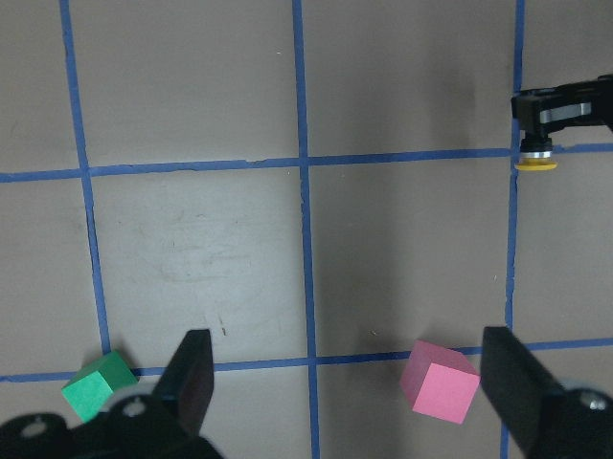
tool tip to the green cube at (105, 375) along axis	11.8 inches
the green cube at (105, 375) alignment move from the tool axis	left 9.8 inches, down 7.6 inches
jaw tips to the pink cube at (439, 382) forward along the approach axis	11.9 inches
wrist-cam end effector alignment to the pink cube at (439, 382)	right 4.7 inches, down 7.8 inches
